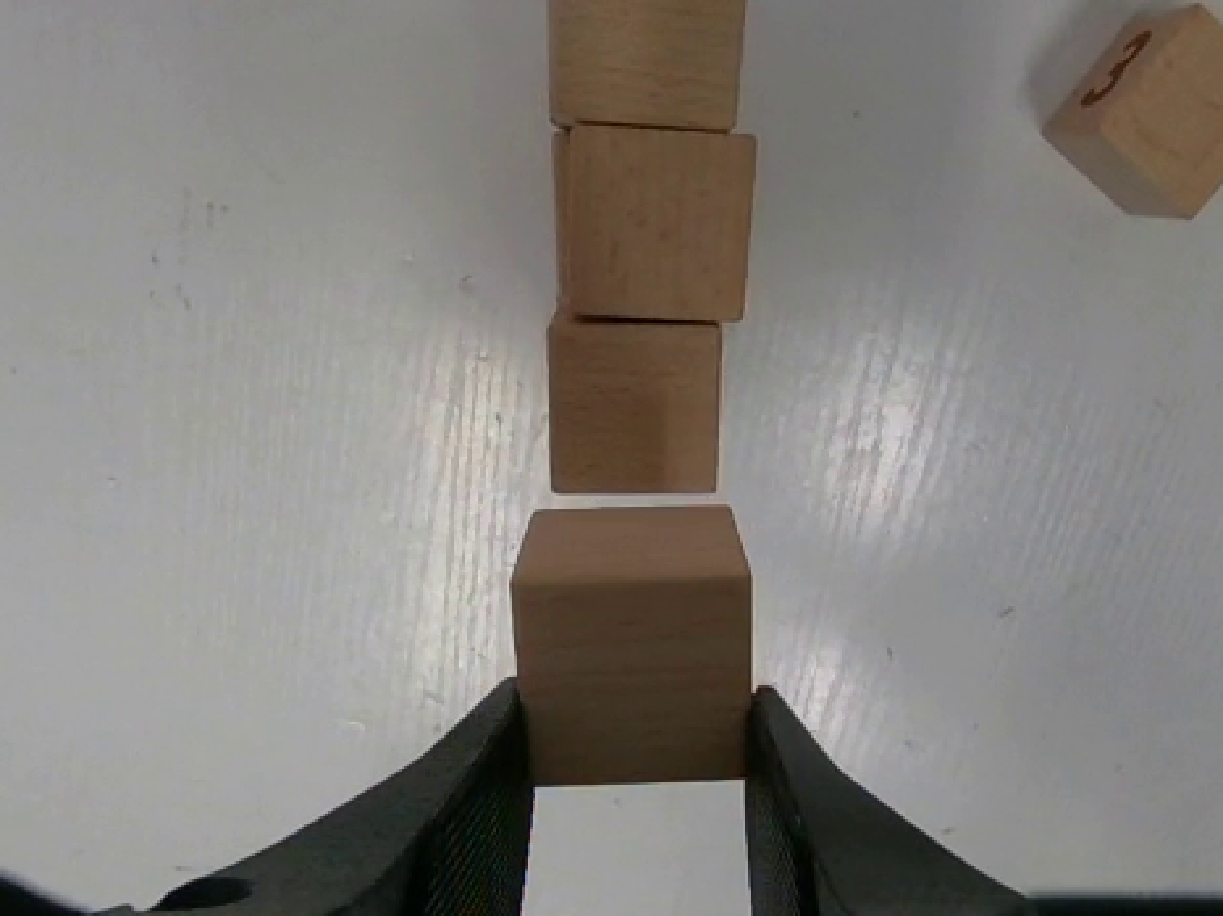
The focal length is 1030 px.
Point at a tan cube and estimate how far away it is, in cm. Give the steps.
Position in the image: (652, 203)
Endpoints: (559, 220), (748, 227)
Apparent span = √((748 - 559)² + (227 - 220)²) = 189 px
Physical span ≈ 3.1 cm
Distance from the camera = focal length × physical span / apparent span = 1030 × 3.1 / 189 = 16.9 cm
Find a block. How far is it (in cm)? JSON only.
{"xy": [1161, 124], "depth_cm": 20.6}
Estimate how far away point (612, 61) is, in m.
0.159
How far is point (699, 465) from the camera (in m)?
0.183
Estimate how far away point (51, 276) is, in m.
0.235
